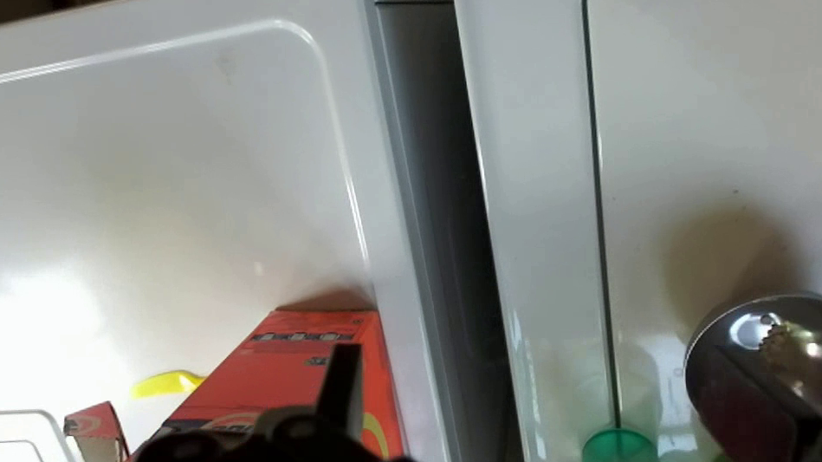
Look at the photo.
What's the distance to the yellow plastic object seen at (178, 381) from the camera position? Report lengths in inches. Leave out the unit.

24.6

